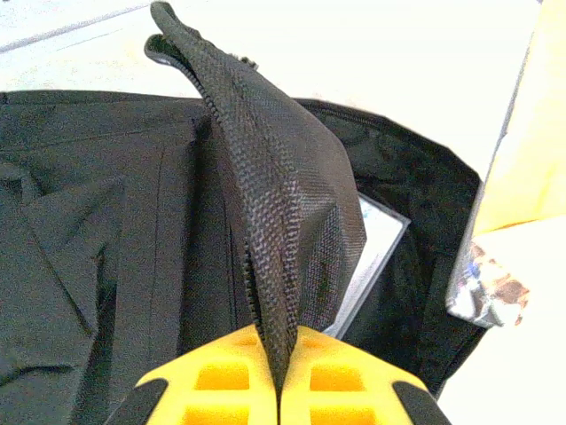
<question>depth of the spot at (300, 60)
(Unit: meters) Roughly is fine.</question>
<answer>Roughly 0.43 meters.</answer>
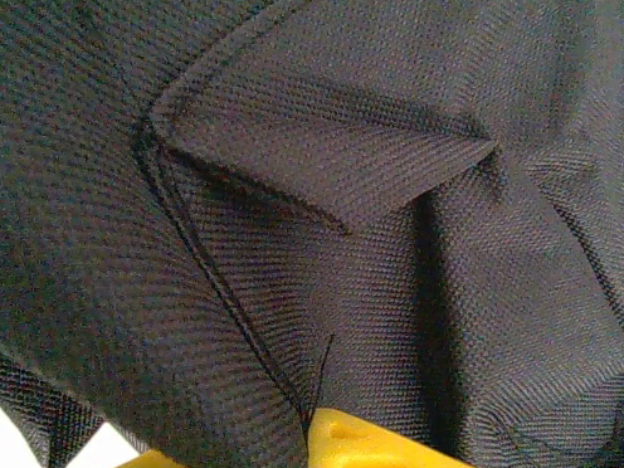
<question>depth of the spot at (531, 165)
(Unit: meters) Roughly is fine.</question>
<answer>Roughly 0.12 meters.</answer>
